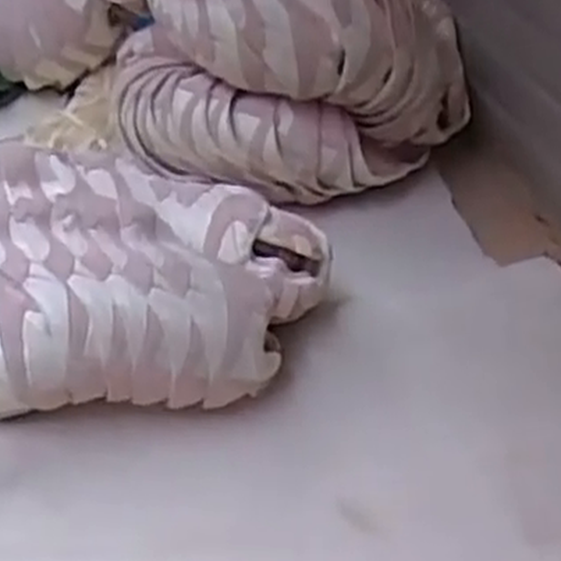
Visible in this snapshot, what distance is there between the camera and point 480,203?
124.5 cm

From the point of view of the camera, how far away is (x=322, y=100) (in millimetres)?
1166

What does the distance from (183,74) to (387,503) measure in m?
0.625

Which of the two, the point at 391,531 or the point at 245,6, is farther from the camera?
the point at 245,6

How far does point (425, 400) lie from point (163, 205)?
0.325 m

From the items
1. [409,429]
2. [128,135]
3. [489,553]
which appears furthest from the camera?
[128,135]

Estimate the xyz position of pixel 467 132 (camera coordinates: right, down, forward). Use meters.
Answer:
(0.252, -0.199, 1.318)

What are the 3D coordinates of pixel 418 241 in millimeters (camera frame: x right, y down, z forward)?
(161, -46, 1146)

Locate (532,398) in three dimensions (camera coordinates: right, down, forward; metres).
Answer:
(0.245, 0.115, 0.964)

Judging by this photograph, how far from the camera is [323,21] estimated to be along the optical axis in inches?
42.42

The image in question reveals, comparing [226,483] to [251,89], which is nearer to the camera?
[226,483]

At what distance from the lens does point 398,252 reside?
1118mm

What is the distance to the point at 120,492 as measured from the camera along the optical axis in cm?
86.4

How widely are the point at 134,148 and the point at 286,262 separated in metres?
0.413

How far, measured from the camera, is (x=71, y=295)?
0.862 metres

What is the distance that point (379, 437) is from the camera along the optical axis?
0.930 m

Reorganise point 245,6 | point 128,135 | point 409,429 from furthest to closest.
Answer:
point 128,135 > point 245,6 > point 409,429

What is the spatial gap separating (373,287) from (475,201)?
0.252 meters

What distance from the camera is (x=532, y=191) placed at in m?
1.272

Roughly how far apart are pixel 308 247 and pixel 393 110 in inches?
12.21

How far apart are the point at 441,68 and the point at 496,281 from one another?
31.3 cm

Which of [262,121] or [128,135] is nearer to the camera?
[262,121]

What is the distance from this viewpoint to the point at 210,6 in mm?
1122
